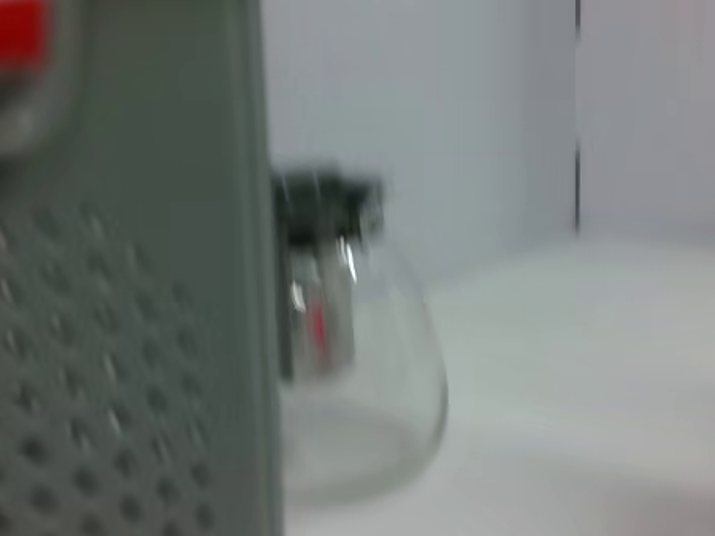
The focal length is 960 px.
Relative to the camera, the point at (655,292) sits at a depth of 66.3 cm.
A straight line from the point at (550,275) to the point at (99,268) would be 56.4 cm long.
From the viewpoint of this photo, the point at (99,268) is 19.3 cm away.
